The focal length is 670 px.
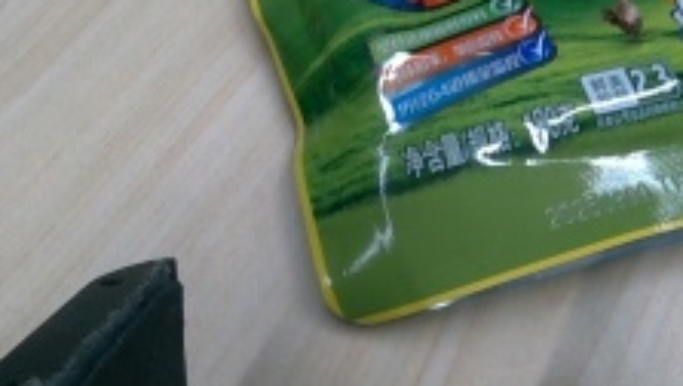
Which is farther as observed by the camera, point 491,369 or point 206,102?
point 206,102

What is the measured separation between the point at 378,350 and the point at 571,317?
3.8 cm

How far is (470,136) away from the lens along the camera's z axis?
126 mm

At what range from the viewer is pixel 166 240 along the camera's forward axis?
132 millimetres

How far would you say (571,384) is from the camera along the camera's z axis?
0.117 metres

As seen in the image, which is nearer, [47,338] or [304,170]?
[47,338]

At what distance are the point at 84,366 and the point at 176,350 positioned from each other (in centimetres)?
2.2

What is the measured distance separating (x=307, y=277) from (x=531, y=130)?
0.051 meters

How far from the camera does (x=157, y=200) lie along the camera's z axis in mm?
137

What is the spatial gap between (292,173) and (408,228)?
3.1cm

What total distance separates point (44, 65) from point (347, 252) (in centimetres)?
8.3

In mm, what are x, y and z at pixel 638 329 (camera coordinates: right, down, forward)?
(57, 26, 122)

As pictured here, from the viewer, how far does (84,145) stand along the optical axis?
14.3cm

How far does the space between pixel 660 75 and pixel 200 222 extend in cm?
9.5

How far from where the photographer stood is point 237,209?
0.136 metres

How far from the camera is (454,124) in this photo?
0.127 m

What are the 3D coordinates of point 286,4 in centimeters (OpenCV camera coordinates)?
(-1.2, -4.1, 15.0)

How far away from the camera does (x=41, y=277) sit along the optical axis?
128mm

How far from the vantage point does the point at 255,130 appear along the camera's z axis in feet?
0.478

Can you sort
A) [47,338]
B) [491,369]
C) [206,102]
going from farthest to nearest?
[206,102] → [491,369] → [47,338]

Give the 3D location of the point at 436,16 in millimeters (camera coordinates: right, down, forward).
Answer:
(20, -36, 138)

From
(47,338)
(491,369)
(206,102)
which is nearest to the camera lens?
(47,338)
